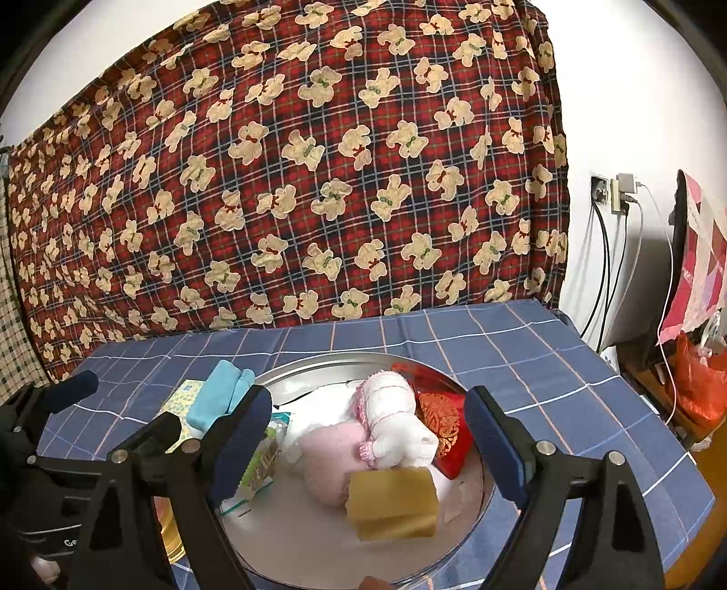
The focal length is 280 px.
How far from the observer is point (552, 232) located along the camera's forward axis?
46.6cm

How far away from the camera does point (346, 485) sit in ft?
0.639

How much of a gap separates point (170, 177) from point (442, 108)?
0.515 m

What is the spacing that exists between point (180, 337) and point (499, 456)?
2.159ft

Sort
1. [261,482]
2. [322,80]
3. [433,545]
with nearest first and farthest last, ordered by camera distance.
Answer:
[433,545]
[261,482]
[322,80]

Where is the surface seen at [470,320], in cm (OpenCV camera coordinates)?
(19.7, 1.5, 50.7)

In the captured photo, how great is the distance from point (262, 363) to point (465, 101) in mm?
594

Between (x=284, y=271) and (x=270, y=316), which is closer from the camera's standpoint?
(x=284, y=271)

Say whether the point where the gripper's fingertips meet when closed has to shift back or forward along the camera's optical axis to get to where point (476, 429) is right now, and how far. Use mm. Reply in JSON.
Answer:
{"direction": "back", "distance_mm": 32}

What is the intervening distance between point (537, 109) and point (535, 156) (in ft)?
0.344

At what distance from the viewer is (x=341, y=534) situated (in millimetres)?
181

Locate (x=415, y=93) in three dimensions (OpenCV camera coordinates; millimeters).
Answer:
(86, -391, 378)

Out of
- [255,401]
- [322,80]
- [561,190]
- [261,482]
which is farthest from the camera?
[561,190]

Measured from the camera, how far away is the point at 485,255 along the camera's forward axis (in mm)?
518

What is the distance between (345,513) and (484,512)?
118 mm

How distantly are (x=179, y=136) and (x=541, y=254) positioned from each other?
0.762 meters

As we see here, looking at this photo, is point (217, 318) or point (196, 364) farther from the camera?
point (217, 318)

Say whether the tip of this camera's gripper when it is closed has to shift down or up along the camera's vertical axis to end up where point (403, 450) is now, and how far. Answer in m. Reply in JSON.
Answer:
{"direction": "down", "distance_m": 0.067}

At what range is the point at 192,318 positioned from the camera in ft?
1.726

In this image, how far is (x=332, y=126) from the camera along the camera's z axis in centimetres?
39.6

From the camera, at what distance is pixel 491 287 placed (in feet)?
1.814

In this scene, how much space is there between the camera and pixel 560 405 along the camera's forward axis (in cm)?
28.1

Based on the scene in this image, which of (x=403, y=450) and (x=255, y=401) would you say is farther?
(x=403, y=450)

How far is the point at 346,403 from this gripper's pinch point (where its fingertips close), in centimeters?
21.1

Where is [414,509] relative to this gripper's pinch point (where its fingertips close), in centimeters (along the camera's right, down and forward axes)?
(3.1, 9.8, 2.4)

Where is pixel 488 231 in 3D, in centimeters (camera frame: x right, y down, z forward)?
(23.8, -16.0, 49.6)

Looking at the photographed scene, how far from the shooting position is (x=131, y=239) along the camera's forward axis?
1.353 ft
